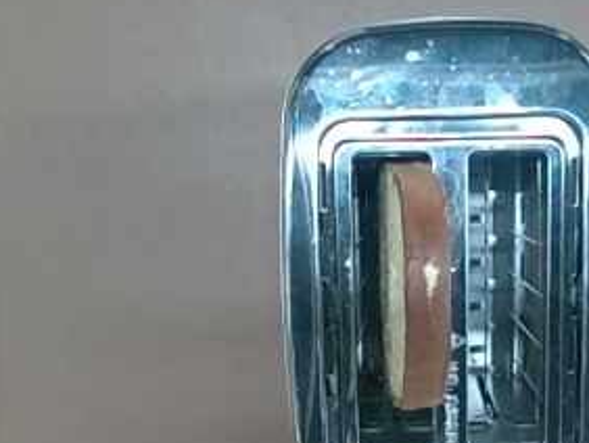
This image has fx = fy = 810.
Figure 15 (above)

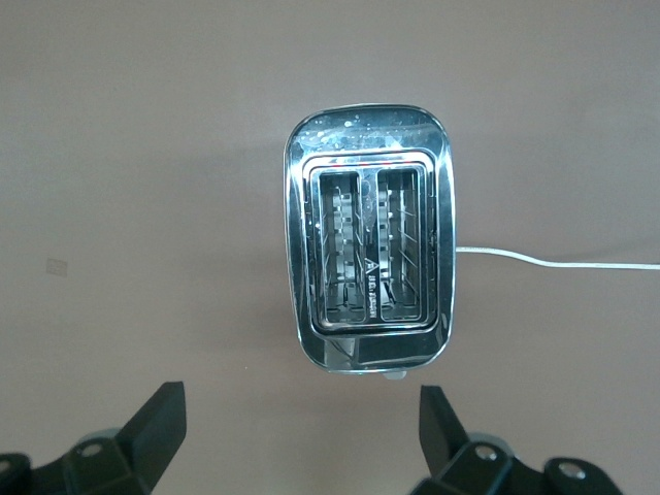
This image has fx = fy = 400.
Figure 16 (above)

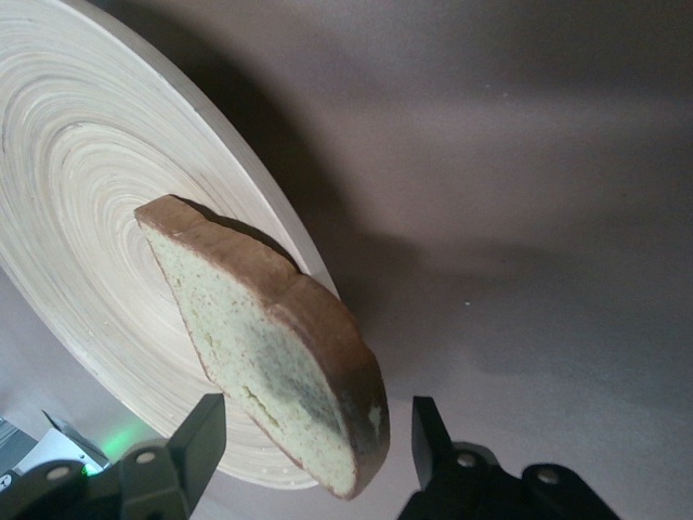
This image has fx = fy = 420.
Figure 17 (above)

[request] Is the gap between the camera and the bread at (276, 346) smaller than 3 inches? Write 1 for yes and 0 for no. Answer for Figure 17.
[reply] 0
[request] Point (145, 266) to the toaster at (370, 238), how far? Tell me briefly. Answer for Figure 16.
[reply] 13.9 inches
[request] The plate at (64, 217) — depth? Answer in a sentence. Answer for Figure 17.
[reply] It's 10.7 inches away.
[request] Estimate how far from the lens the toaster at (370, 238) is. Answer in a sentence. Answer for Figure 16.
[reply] The depth is 14.6 inches.
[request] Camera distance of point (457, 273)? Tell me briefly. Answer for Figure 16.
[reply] Roughly 21.8 inches.
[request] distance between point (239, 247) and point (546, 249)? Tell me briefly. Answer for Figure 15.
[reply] Around 9.5 inches, point to point.
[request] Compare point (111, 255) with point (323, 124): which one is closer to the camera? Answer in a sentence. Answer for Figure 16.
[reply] Point (323, 124) is nearer the lens.
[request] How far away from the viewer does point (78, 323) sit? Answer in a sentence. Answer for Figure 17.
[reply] It's 12.7 inches away.
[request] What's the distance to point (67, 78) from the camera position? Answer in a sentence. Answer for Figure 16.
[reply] The depth is 20.6 inches.
